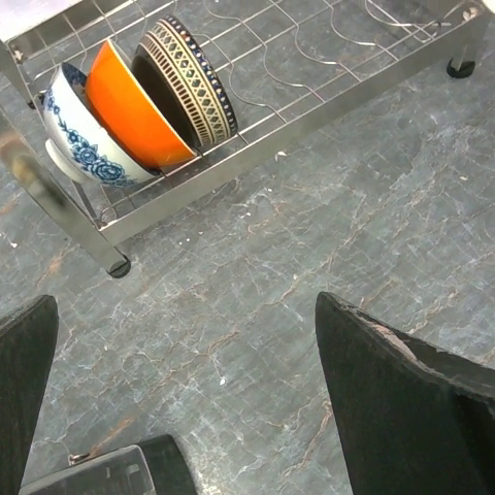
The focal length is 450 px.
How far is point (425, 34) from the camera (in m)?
0.455
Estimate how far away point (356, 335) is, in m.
0.111
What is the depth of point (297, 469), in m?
0.318
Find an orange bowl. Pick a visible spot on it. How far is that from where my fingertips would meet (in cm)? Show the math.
Where the fingertips would meet: pixel (184, 304), depth ≈ 14.9 cm
Orange bowl: pixel (127, 112), depth ≈ 32.9 cm
Forward = object depth - fingertip depth = 32.9 - 14.9 = 18.0 cm
Right of the fingertips ≈ -4.5 cm
Down from the fingertips ≈ -11.9 cm
Distance = sqrt(forward^2 + right^2 + down^2) = sqrt(18.0^2 + (-4.5)^2 + (-11.9)^2) = 22.0 cm
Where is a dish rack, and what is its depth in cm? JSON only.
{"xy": [306, 56], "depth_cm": 47.7}
